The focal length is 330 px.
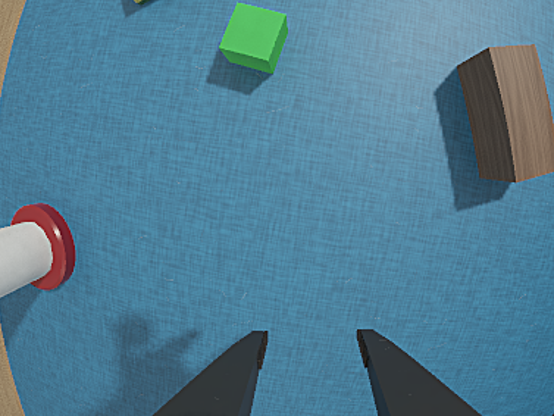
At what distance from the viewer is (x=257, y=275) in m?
0.286

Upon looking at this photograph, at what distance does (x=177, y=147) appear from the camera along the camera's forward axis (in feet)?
0.903

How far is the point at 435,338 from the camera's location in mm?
283

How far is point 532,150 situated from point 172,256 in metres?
0.311

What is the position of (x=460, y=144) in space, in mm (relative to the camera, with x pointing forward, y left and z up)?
(255, -159, 53)

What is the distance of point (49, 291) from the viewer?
31.1cm

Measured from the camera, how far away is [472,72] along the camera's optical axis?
22.2 centimetres

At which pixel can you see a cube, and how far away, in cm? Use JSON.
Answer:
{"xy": [254, 37], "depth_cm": 22.0}

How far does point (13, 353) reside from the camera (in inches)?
13.25

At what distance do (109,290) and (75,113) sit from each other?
17.5cm

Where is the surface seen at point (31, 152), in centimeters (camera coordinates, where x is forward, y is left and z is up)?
(28.9, 26.5, 5.3)

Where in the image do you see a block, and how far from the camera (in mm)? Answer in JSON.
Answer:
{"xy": [509, 113], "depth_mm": 193}

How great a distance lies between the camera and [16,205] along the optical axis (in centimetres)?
30.0

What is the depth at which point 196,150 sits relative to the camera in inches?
10.80

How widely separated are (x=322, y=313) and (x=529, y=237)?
0.711 feet
